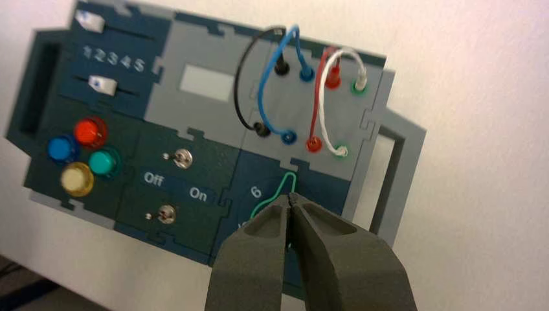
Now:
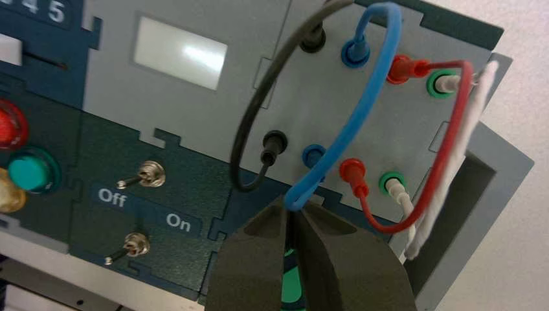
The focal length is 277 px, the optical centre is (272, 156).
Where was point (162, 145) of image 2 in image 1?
[192, 138]
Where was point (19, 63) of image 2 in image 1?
[113, 94]
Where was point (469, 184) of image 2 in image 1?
[396, 155]
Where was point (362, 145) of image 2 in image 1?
[318, 128]
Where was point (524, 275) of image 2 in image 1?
[486, 260]
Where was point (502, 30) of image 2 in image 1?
[385, 56]
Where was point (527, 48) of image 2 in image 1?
[432, 83]
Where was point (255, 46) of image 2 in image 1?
[250, 75]
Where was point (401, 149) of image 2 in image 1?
[343, 128]
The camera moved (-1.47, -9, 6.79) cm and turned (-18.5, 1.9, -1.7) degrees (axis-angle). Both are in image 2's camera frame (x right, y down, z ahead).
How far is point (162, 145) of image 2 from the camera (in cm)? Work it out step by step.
In image 1: (192, 138)
Lens distortion: small
Corrected for the turn = (192, 138) rotated by (18.5, -1.9, 1.7) degrees = (177, 39)
Parallax in y = 39 - 145 = -106 px
Pixels from centre = 39 - 156 = -117 px
Depth = (focal length * move down - pixels from centre * move ahead) / parallax = (277 * (-9) - (-117) * 6.79) / (-106) = (-2493 - (-794.43)) / (-106) = -1698.57 / (-106) = 16.0 cm
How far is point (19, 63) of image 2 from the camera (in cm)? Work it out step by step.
In image 1: (113, 94)
Lens distortion: small
Corrected for the turn = (113, 94) rotated by (18.5, -1.9, 1.7) degrees = (80, -20)
Parallax in y = -20 - 63 = -83 px
Pixels from centre = -20 - 156 = -176 px
Depth = (focal length * move down - pixels from centre * move ahead) / parallax = (277 * (-9) - (-176) * 6.79) / (-83) = (-2493 - (-1195.04)) / (-83) = -1297.96 / (-83) = 15.6 cm
